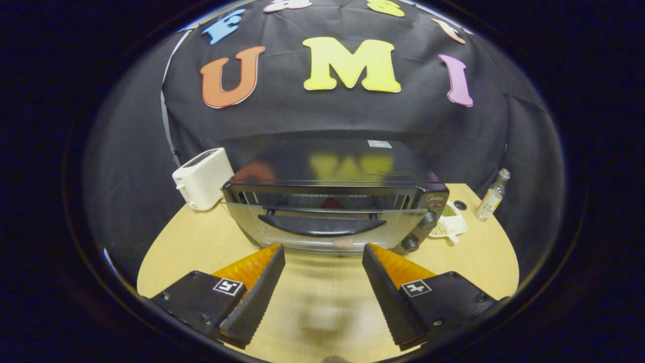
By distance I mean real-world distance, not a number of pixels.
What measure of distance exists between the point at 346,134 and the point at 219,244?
573 millimetres

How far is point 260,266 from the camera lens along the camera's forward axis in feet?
0.32

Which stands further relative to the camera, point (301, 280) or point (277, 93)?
point (277, 93)

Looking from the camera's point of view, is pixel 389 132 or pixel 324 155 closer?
pixel 324 155

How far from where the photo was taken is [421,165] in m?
0.25

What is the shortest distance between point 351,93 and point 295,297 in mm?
685

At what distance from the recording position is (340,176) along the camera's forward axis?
0.22m

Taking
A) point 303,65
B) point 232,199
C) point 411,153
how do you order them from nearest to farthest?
point 232,199 < point 411,153 < point 303,65

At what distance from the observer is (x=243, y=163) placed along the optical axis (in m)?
0.62

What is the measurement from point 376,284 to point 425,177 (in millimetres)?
188

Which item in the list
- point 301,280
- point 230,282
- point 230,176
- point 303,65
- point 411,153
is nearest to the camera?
point 230,282

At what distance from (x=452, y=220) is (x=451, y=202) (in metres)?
0.12

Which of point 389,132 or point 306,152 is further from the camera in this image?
point 389,132

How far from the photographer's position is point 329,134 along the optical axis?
0.57 metres

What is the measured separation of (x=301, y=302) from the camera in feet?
0.69

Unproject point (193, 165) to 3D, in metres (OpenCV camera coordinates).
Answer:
(-0.423, -0.066, 0.376)

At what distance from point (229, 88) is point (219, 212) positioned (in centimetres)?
54.7

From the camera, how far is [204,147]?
0.57m

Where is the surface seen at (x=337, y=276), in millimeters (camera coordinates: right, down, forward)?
(21, 205, 264)

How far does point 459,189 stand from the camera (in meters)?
0.48

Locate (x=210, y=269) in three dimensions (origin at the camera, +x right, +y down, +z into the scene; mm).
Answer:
(-271, 228, 245)

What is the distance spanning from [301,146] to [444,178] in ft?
2.28

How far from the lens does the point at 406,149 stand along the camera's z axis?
32.1 centimetres
